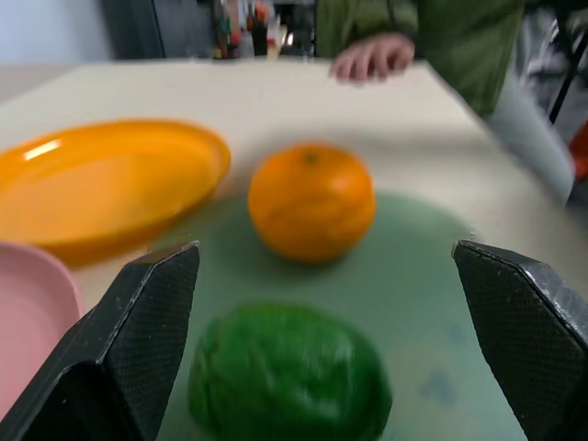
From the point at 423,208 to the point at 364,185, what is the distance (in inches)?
3.12

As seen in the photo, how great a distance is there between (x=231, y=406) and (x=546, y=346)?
8.1 cm

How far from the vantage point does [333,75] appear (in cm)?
55.3

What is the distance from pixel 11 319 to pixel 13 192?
6.02 inches

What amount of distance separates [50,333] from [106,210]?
11.4cm

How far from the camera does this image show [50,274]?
7.29 inches

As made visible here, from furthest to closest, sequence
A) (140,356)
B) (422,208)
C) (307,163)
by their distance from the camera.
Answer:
(422,208) > (307,163) > (140,356)

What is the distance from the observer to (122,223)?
9.75 inches

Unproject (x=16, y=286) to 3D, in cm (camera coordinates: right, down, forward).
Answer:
(-15.1, 3.5, 19.3)

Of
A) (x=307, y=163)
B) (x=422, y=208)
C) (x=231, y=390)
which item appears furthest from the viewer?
(x=422, y=208)

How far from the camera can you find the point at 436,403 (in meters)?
0.140

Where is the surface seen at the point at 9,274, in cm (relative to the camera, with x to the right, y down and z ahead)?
(-15.8, 2.9, 19.8)

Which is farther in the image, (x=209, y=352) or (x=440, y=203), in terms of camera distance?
(x=440, y=203)

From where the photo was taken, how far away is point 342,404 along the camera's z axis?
0.335 feet

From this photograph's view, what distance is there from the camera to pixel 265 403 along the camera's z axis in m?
0.101

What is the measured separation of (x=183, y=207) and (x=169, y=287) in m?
0.173

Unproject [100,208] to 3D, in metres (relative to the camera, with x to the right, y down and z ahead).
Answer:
(-0.144, -0.010, 0.267)

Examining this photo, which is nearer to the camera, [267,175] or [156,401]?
[156,401]

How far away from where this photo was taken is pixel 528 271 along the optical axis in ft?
0.235

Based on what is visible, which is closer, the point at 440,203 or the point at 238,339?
the point at 238,339

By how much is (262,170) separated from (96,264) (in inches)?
4.56

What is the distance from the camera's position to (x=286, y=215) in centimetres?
18.9

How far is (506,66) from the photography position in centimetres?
78.2
